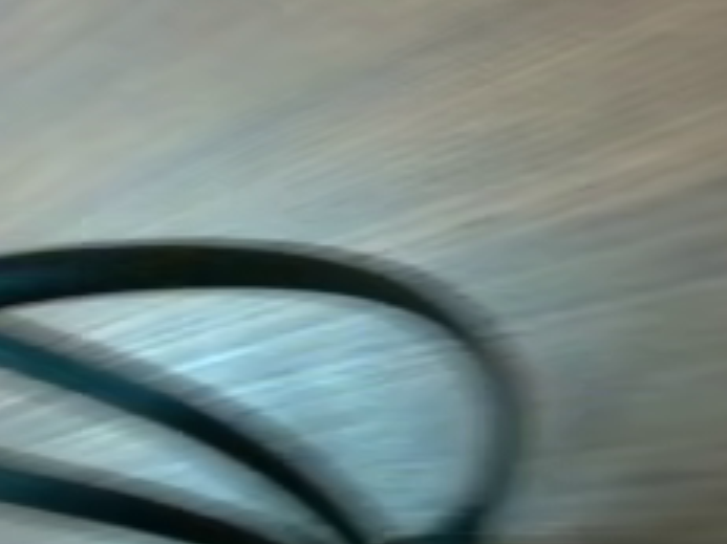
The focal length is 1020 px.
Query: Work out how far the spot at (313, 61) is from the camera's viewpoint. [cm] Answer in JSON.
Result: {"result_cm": 27.8}
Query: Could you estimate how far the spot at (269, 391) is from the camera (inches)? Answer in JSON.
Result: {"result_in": 10.4}
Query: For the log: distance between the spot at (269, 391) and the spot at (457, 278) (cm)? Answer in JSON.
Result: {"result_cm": 6.1}
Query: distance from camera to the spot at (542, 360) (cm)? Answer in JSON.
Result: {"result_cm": 22.1}
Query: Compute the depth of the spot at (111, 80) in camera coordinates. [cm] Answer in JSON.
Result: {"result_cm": 32.8}
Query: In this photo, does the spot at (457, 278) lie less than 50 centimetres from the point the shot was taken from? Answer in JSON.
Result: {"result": true}
